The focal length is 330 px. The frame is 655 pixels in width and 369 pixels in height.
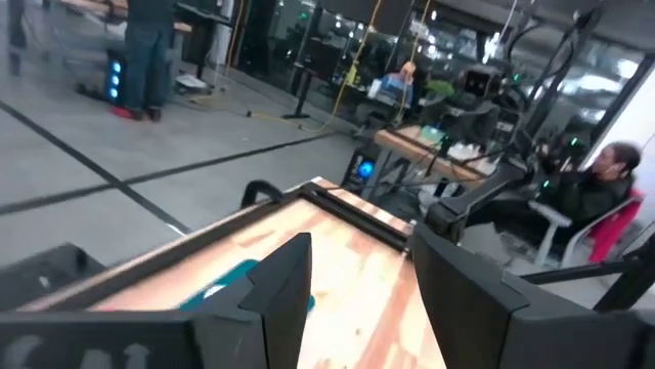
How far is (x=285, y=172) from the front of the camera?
3.099m

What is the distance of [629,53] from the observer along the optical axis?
362.9 cm

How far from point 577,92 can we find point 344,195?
424.7 centimetres

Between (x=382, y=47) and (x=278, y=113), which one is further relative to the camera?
(x=278, y=113)

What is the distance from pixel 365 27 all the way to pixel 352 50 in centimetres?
29.9

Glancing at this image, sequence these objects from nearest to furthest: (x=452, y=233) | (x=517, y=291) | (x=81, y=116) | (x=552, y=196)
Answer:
(x=517, y=291)
(x=452, y=233)
(x=552, y=196)
(x=81, y=116)

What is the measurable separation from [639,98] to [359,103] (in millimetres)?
2993

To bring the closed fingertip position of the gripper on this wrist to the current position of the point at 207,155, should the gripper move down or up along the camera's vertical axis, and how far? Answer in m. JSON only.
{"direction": "up", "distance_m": 0.300}

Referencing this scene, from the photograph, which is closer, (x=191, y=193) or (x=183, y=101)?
(x=191, y=193)

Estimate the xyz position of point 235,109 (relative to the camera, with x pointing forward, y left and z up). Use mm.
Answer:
(4265, 1219, 1019)

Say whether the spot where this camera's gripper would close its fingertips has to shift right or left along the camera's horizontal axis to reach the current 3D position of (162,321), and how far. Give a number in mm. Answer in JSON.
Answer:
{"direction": "left", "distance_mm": 28}

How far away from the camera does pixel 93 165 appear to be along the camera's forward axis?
6.934 ft

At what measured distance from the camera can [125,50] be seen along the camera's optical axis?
270.9 centimetres

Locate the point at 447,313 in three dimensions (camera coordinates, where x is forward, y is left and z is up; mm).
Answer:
(80, -28, -30)

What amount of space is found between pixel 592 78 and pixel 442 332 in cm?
498.4

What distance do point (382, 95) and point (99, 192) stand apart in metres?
3.012

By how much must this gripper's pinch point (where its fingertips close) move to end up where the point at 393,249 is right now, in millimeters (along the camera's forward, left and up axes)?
(729, -149, -136)

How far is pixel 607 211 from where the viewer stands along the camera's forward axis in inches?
75.43

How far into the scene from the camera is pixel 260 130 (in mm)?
3890

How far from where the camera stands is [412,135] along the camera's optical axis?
7.687ft

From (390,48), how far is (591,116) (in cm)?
247.3

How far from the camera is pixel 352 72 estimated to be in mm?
4017

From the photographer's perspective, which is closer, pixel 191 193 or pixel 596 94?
pixel 191 193

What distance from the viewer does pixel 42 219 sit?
5.180 feet

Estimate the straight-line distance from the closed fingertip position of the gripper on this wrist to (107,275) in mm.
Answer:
485

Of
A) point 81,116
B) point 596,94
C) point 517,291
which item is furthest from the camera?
point 596,94

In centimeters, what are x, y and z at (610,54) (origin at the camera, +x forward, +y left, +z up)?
(377.0, -322.0, 153.3)
